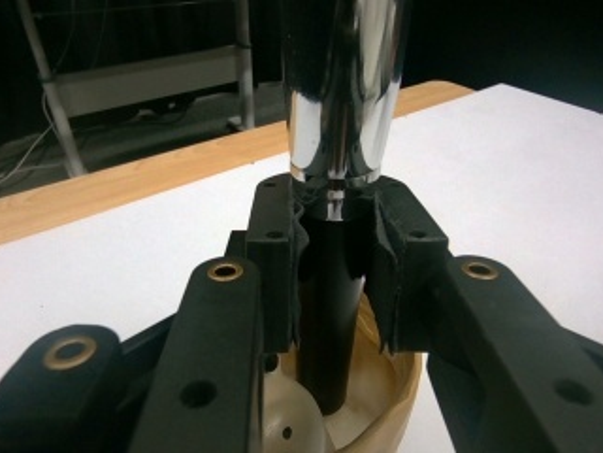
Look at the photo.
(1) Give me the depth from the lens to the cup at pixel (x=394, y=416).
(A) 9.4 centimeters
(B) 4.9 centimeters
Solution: (A) 9.4 centimeters
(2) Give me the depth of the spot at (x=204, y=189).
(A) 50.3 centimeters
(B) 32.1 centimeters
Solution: (B) 32.1 centimeters
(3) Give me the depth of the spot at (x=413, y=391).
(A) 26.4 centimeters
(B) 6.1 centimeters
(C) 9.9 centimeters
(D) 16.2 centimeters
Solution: (C) 9.9 centimeters
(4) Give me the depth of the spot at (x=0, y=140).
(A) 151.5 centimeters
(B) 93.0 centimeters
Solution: (A) 151.5 centimeters
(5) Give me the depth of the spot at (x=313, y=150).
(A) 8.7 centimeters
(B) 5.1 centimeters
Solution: (A) 8.7 centimeters
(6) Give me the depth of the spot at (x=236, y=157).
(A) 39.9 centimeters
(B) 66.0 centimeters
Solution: (A) 39.9 centimeters
